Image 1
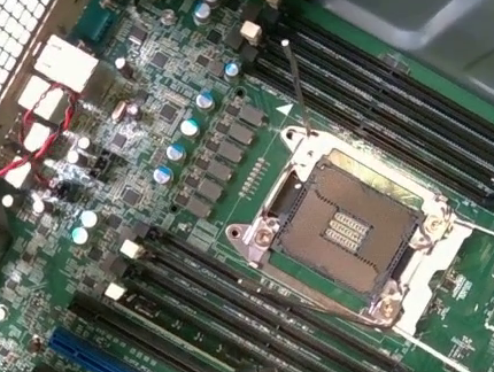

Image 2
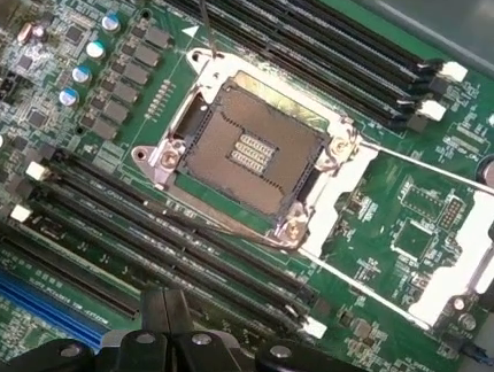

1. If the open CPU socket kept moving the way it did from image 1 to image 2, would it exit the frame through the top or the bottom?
the top
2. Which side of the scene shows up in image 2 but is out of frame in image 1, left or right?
right
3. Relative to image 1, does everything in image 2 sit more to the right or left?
left
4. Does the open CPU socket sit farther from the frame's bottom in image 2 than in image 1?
yes
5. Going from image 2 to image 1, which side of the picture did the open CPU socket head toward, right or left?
right
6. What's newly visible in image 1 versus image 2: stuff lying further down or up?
up
